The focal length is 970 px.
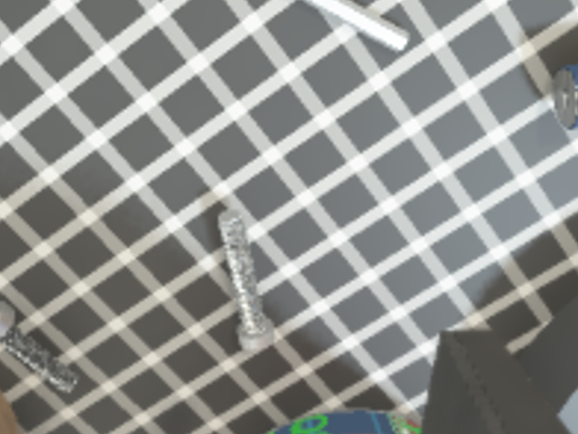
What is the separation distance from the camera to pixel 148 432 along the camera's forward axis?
270 millimetres

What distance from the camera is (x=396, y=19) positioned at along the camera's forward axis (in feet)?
0.734

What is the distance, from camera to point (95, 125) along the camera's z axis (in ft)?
0.730

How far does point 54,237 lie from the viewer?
235 mm

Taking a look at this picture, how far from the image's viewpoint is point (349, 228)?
24.8cm

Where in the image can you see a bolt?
(246, 284)

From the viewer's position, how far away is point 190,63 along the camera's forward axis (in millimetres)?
220
